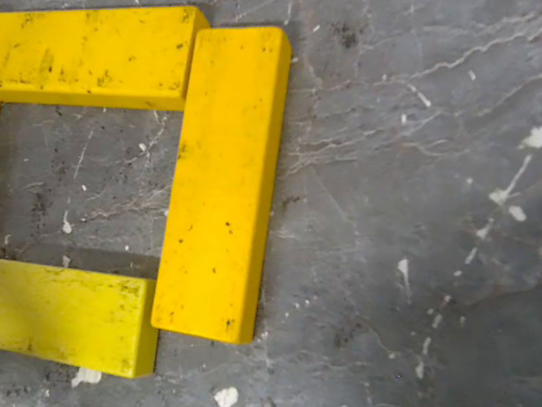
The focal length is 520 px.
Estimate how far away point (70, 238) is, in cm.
19.1
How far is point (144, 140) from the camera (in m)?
0.185
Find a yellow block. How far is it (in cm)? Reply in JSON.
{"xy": [239, 65], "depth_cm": 15.9}
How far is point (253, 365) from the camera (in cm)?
15.9
